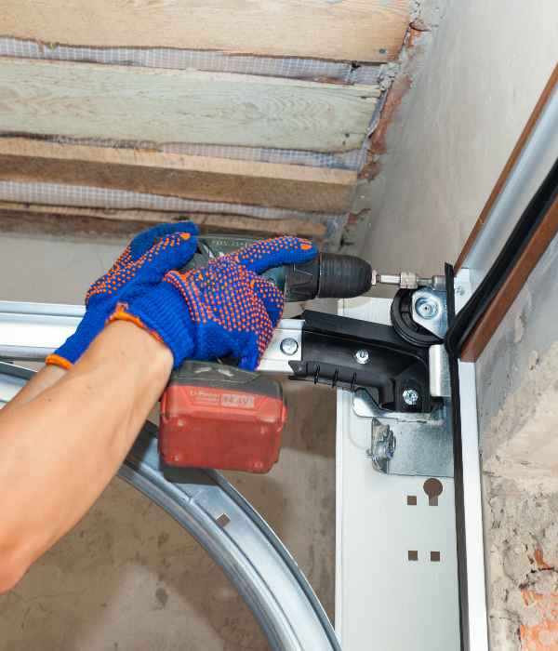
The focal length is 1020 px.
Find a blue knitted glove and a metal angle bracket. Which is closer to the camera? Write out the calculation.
Blue knitted glove: pixel (219, 304), depth ≈ 87.1 cm
Metal angle bracket: pixel (410, 428), depth ≈ 100.4 cm
Compare the depths: 87.1 < 100.4
Closer: blue knitted glove
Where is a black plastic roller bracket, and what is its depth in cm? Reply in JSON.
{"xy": [377, 369], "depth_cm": 102.2}
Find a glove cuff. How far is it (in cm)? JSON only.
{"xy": [162, 319], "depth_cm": 85.1}
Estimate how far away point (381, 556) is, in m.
0.963
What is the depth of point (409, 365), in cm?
102.0
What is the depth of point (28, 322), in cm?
100.2
